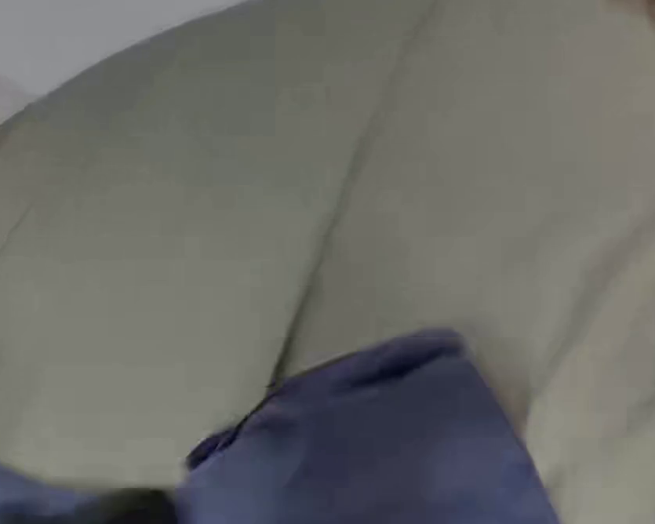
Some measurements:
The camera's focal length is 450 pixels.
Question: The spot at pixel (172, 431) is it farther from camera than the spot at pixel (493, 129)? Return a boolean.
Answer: false

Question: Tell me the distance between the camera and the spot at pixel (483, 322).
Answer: 23.3 cm

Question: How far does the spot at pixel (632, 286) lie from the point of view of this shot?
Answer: 21.1 cm

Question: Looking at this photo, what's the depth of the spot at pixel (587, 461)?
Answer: 17.0 cm

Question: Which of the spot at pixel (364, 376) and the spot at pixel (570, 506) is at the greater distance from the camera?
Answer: the spot at pixel (364, 376)

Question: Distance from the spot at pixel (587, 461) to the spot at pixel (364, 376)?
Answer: 12.4 cm

